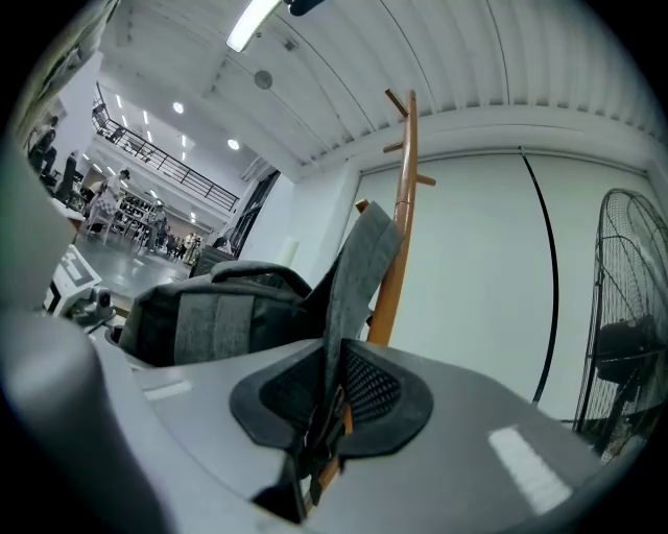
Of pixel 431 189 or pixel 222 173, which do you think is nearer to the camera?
pixel 431 189

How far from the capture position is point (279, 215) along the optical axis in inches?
93.53

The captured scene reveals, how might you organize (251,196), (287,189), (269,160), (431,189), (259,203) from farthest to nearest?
(251,196)
(259,203)
(287,189)
(269,160)
(431,189)

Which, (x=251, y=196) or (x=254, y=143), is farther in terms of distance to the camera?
(x=251, y=196)

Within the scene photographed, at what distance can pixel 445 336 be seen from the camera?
0.780 m

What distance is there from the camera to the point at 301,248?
1.642 metres

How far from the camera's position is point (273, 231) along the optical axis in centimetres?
226.3

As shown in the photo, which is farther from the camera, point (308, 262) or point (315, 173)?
point (315, 173)

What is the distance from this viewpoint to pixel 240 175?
18.524 feet

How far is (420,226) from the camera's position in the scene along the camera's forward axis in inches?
44.67

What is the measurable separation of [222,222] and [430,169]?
7.371 meters

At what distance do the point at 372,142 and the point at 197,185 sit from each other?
6.926 meters

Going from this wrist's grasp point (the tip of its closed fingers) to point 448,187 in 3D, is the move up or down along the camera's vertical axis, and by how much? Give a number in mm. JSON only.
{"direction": "up", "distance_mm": 687}

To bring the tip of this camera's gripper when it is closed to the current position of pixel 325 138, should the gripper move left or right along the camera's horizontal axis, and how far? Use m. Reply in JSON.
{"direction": "left", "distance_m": 0.142}

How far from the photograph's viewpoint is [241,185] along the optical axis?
575.4 cm

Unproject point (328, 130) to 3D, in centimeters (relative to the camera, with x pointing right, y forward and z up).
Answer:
(-10.2, 166.6, 168.7)

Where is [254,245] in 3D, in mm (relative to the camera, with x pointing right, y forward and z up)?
(-1456, 2598, 302)

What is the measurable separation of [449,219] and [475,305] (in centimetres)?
63.4

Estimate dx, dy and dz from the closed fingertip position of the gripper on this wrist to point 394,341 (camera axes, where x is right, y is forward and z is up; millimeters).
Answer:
(392, 844, -475)

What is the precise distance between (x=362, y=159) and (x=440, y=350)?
78.74 inches

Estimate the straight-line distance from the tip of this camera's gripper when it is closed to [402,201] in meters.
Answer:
0.233

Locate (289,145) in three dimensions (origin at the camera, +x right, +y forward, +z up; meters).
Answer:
(-0.707, 2.013, 1.779)

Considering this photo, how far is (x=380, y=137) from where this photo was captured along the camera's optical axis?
143.8 centimetres

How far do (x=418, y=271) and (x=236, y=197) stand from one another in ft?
23.879

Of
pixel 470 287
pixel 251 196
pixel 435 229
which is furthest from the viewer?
pixel 251 196

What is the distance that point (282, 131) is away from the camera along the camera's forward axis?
1796 millimetres

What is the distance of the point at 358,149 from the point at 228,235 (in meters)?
4.821
